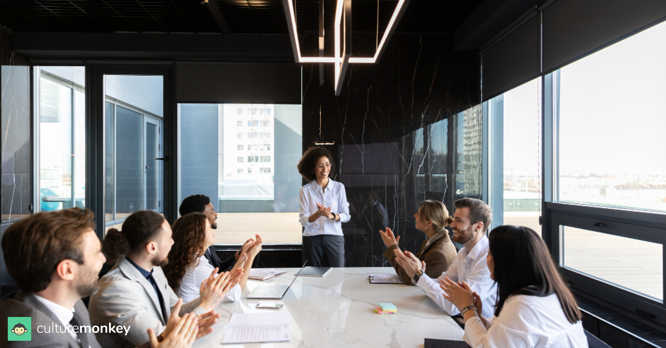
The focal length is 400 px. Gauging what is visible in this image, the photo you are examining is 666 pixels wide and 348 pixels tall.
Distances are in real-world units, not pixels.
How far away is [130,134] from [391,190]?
3.28 m

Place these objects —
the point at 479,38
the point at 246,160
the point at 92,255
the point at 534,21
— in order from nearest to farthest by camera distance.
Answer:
the point at 92,255 < the point at 534,21 < the point at 479,38 < the point at 246,160

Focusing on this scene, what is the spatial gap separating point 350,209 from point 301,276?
6.40 feet

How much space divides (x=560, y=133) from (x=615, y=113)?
576 mm

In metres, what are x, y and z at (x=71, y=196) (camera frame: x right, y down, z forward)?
(-3.20, 0.28, 4.84)

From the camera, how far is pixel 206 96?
478 centimetres

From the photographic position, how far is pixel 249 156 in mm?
5027

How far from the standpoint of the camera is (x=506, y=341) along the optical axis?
1355 millimetres

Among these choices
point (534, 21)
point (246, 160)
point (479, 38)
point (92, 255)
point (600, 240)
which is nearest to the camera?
point (92, 255)

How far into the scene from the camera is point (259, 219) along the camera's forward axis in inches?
197

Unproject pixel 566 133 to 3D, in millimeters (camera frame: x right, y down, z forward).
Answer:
(1814, -316, 3076)

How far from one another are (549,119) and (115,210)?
487cm

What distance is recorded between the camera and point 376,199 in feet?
15.3

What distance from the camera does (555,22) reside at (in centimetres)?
317

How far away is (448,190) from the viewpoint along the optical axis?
4.69 metres

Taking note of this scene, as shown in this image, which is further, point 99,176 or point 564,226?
point 99,176

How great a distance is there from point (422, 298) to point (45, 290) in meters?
1.75

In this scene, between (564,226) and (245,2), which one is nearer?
(564,226)

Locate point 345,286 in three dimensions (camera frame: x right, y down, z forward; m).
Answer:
(0.08, 0.70, 2.45)

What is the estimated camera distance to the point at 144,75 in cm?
486

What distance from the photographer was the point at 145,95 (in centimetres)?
488

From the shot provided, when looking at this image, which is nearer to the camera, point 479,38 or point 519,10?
point 519,10

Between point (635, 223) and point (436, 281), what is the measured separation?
127 cm
